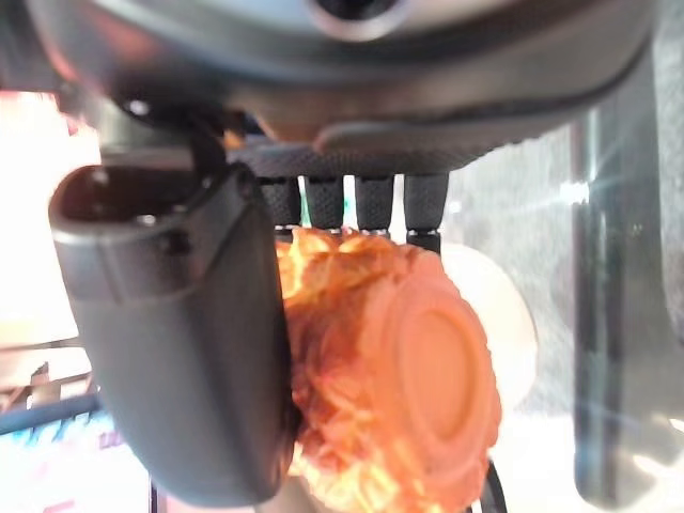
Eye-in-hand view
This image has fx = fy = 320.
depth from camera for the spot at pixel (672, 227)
Around 0.20 metres
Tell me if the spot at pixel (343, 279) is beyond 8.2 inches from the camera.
No
